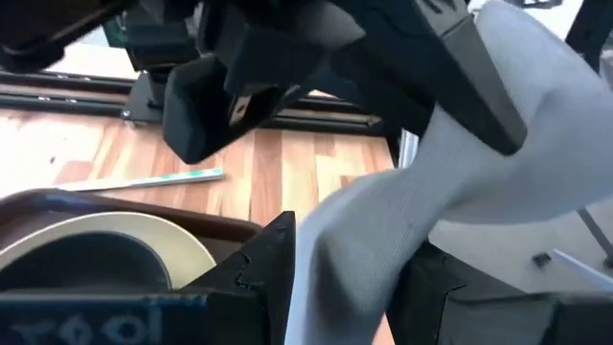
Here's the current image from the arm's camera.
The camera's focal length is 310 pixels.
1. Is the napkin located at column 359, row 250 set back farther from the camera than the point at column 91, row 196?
No
